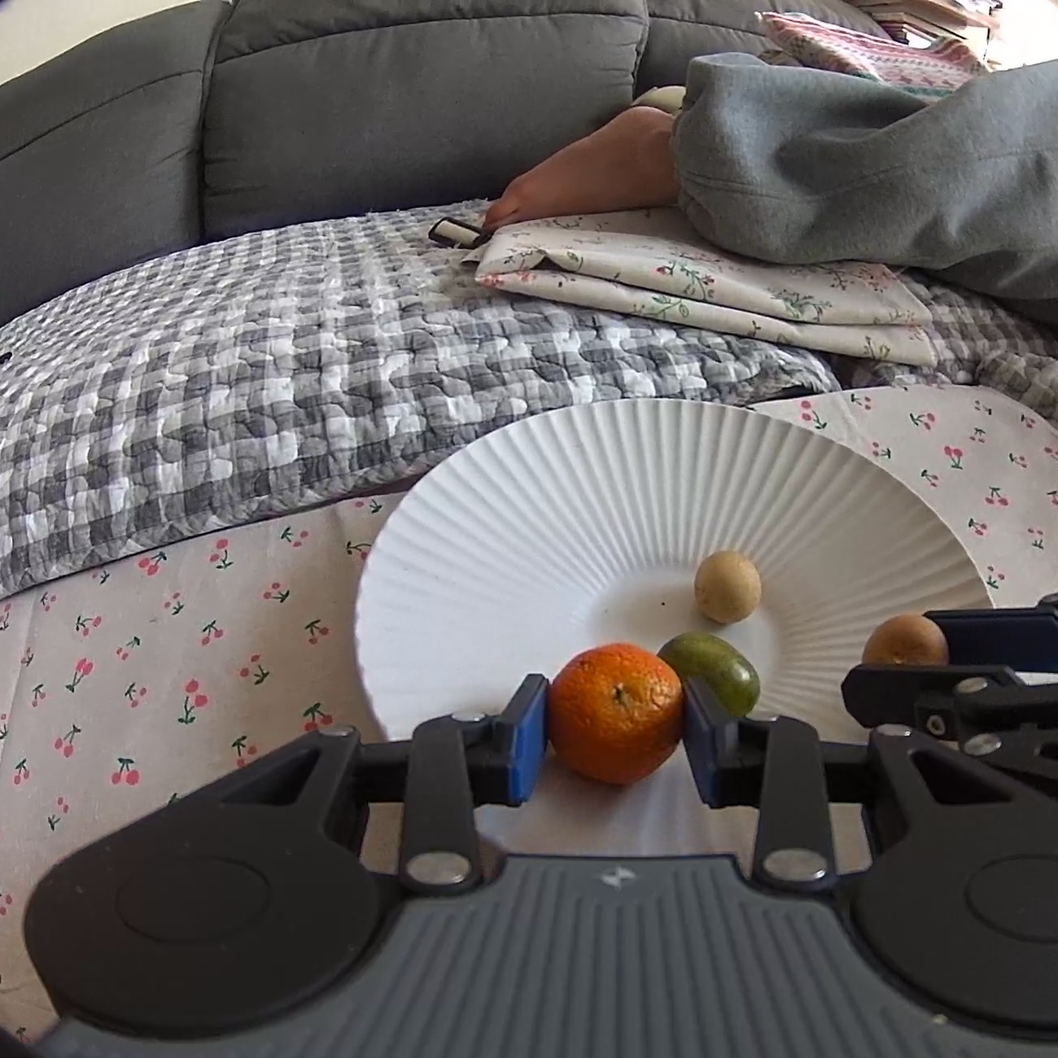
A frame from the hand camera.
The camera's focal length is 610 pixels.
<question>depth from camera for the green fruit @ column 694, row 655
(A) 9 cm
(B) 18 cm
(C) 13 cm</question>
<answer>(B)</answer>
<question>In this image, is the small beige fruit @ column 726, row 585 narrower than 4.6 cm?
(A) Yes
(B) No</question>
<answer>(A)</answer>
